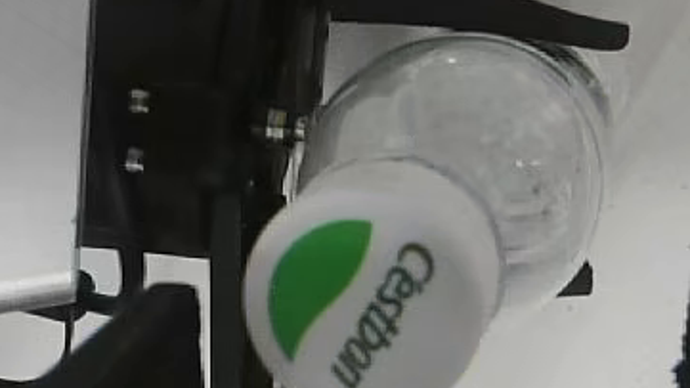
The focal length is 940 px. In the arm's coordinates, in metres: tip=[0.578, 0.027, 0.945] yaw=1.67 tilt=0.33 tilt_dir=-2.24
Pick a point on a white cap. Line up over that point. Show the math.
White cap: pixel (375, 285)
Spot straight below the gripper: (444, 350)
Offset right in the picture ≈ -0.008 m
Offset up in the picture ≈ 0.010 m
Picture right, in the arm's axes = (cos(yaw), sin(yaw)) = (cos(1.67), sin(1.67)) = (-0.099, 0.995)
Picture up, in the arm's axes = (-sin(yaw), cos(yaw)) = (-0.995, -0.099)
Move = offset right × picture right + offset up × picture up = -0.008 × (-0.099, 0.995) + 0.010 × (-0.995, -0.099) = (-0.009, -0.009) m
Target = tip + move = (0.578, 0.027) + (-0.009, -0.009) = (0.569, 0.018) m
Length of the move = √((-0.009)² + (-0.009)²) = 0.013 m
Lined up before the move (within 0.02 m)? 0.013 < 0.02, so yes
